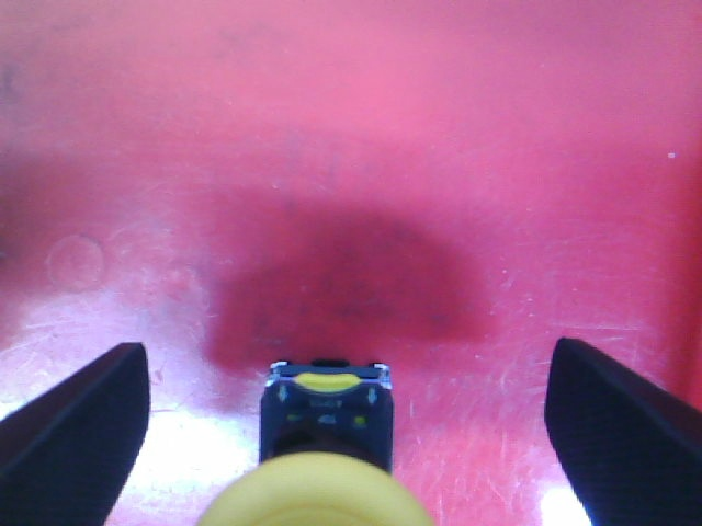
How far back from the lens is the yellow-capped push-button switch near (315, 382)? No need to be exact.

roughly 13 cm

